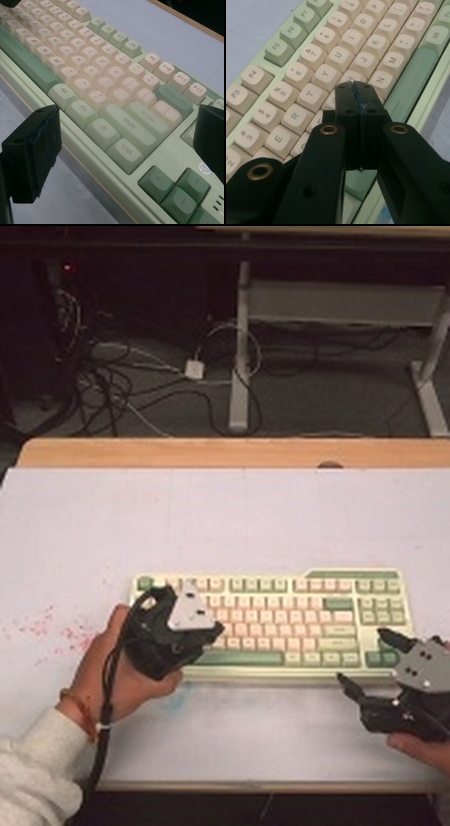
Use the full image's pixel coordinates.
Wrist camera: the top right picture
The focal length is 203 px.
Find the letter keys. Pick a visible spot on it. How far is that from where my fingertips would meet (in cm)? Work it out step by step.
Where the fingertips would meet: pixel (350, 103), depth ≈ 10.8 cm
Letter keys: pixel (298, 111), depth ≈ 14.0 cm
Forward = object depth - fingertip depth = 14.0 - 10.8 = 3.2 cm
Right of the fingertips ≈ -3.5 cm
Down from the fingertips ≈ 0.4 cm
Straight-line distance = √(forward² + right² + down²) = √(3.2² + (-3.5)² + 0.4²) = 4.8 cm
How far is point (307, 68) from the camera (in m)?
0.150
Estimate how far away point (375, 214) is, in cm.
11.9
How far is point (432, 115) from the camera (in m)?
0.157
